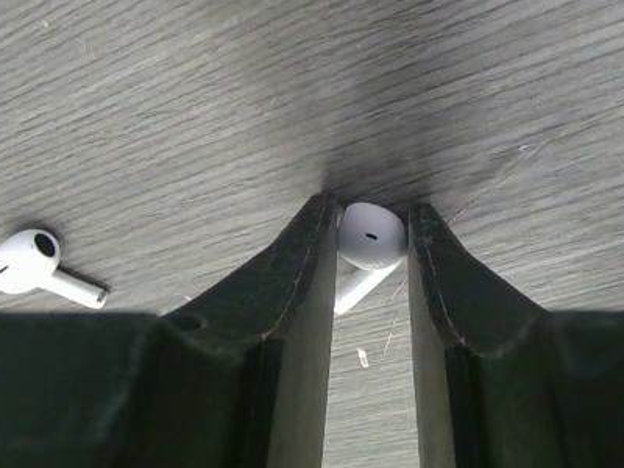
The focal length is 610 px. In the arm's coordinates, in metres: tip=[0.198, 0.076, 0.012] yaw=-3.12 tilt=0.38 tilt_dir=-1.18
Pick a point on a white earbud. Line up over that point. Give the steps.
White earbud: pixel (25, 261)
Spot straight below the gripper: (371, 218)
Error right in the image ≈ -0.090 m
Error up in the image ≈ -0.017 m
Image right, in the arm's axes = (cos(yaw), sin(yaw)) = (cos(-3.12), sin(-3.12)) = (-1.000, -0.022)
Image up, in the arm's axes = (-sin(yaw), cos(yaw)) = (0.022, -1.000)
Move = error right * image right + error up * image up = -0.090 * (-1.000, -0.022) + (-0.017) * (0.022, -1.000) = (0.090, 0.019) m
Goal = tip + move = (0.198, 0.076) + (0.090, 0.019) = (0.288, 0.095) m
Distance to move = sqrt(0.090^2 + 0.019^2) = 0.092 m
Lined up already (within 0.02 m)? 0.092 >= 0.02, so no
